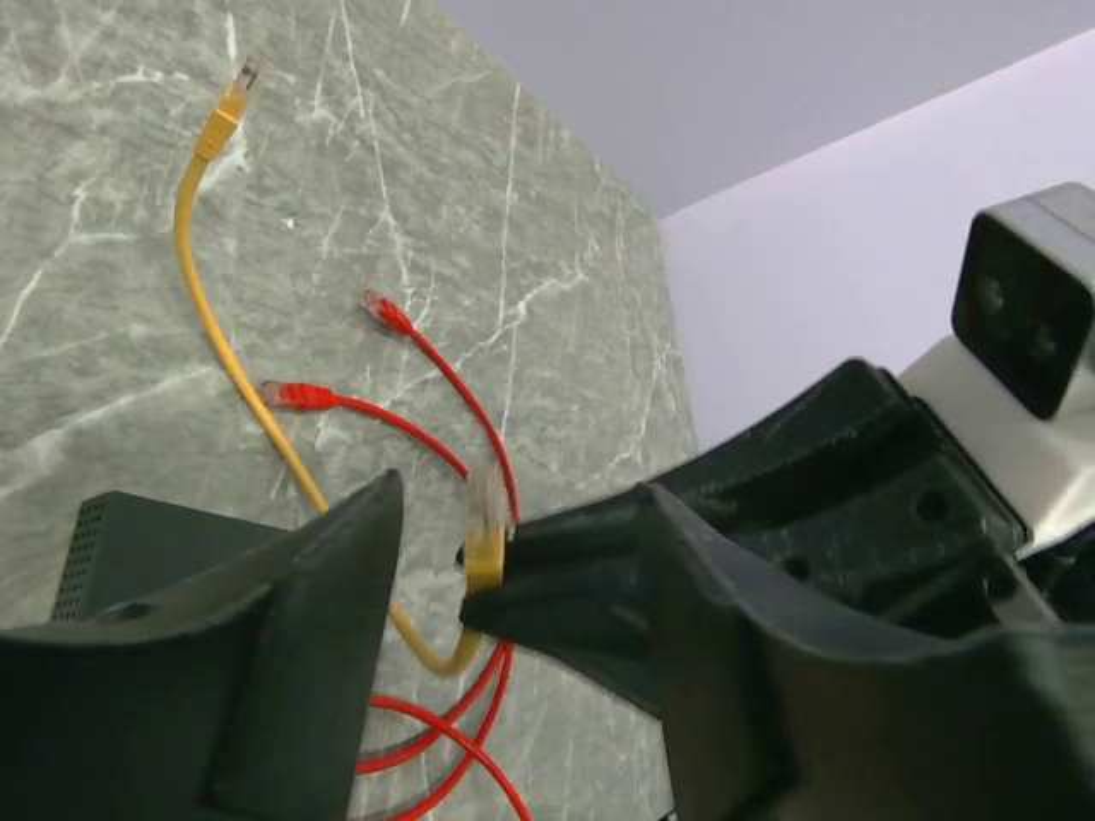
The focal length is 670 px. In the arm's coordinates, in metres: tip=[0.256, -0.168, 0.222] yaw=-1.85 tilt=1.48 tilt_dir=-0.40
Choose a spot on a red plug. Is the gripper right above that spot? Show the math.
Red plug: pixel (279, 394)
Going straight down, the gripper lands at: (75, 614)
Error right in the picture ≈ 0.054 m
Error up in the picture ≈ 0.126 m
Picture right, in the arm's axes = (cos(yaw), sin(yaw)) = (cos(-1.85), sin(-1.85)) = (-0.276, -0.961)
Picture up, in the arm's axes = (-sin(yaw), cos(yaw)) = (0.961, -0.276)
Move = error right × picture right + error up × picture up = 0.054 × (-0.276, -0.961) + 0.126 × (0.961, -0.276) = (0.106, -0.087) m
Target = tip + move = (0.256, -0.168) + (0.106, -0.087) = (0.362, -0.255) m
Distance to move = √(0.106² + (-0.087)²) = 0.137 m
Lined up (within 0.02 m)? 0.137 ≥ 0.02, so no
